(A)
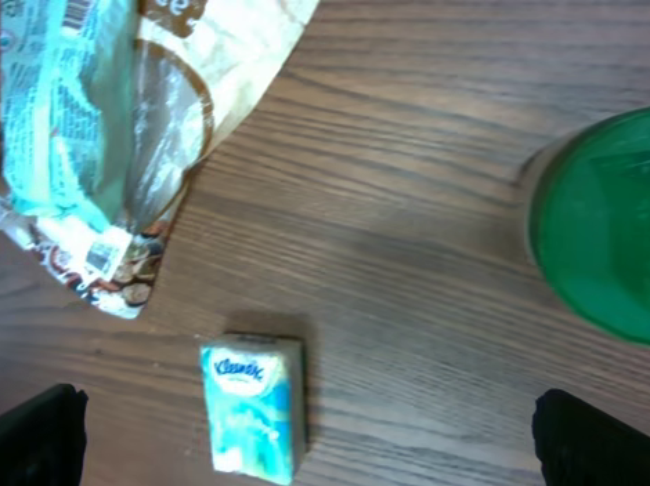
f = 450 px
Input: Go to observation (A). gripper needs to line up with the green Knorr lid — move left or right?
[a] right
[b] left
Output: [a]
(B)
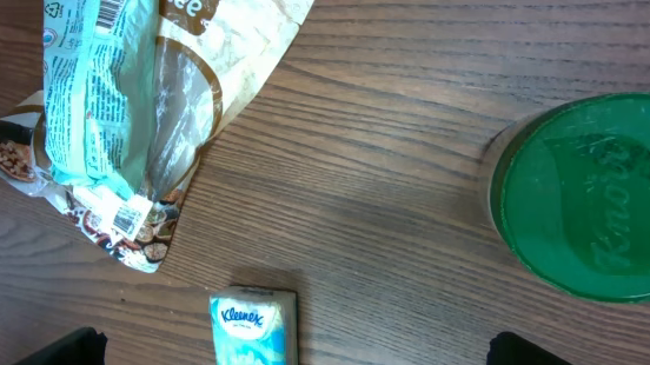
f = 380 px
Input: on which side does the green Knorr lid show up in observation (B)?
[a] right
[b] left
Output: [a]
